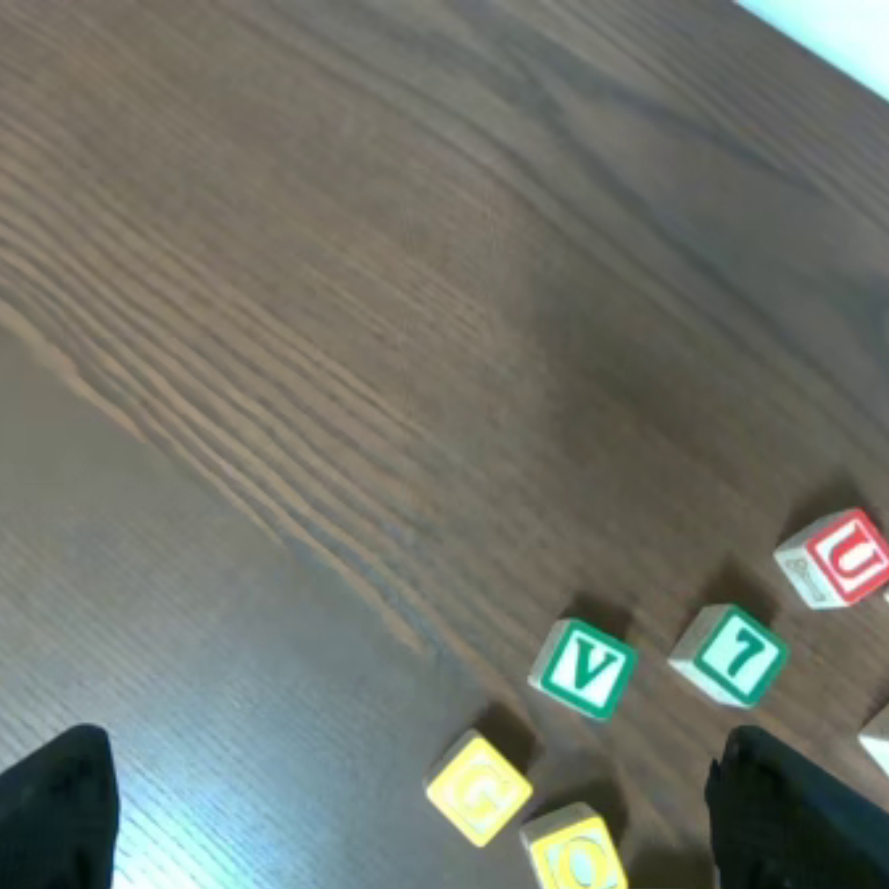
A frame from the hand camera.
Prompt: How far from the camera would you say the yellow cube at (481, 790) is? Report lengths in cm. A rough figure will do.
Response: around 33 centimeters

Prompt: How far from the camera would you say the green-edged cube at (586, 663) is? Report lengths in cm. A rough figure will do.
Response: around 33 centimeters

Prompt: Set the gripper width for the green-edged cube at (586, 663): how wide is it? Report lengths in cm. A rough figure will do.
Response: around 4 centimeters

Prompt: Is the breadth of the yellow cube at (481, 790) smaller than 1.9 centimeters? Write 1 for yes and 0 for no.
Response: 0

